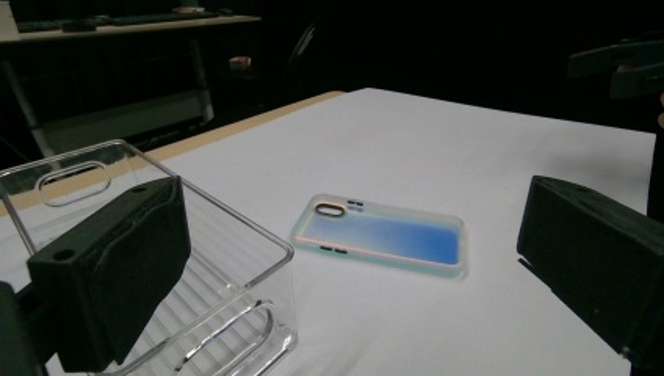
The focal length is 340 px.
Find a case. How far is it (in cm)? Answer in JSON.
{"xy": [379, 238], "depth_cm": 30.7}
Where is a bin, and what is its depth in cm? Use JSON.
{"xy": [259, 235], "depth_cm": 20.9}
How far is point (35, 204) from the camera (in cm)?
31.9
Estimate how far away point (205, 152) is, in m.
0.477
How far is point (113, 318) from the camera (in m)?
0.066
